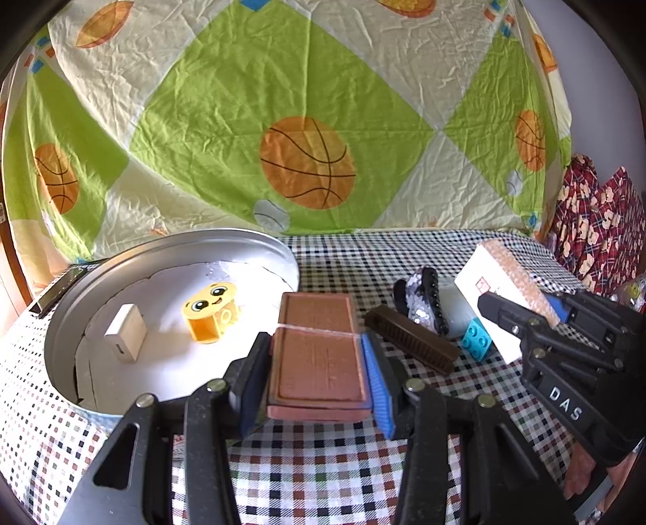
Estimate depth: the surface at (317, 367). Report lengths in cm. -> 10.0
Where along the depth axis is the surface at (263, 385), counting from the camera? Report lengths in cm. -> 9.2
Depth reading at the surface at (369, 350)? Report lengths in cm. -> 10.3
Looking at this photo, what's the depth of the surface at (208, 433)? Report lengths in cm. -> 5.3
